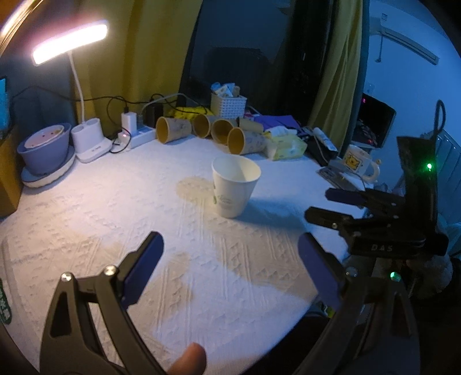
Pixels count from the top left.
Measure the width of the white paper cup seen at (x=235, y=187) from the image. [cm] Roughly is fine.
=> Somewhere near 6 cm.
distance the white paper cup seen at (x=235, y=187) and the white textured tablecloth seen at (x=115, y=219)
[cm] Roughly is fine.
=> About 19 cm, straight-line.
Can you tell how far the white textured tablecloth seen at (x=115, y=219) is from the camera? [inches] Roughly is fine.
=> Close to 9 in.
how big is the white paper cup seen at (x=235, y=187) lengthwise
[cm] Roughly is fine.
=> Roughly 10 cm.
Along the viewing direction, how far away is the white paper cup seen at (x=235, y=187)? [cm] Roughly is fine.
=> Maybe 24 cm.
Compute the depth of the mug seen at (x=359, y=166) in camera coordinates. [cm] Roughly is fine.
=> 45 cm, roughly.
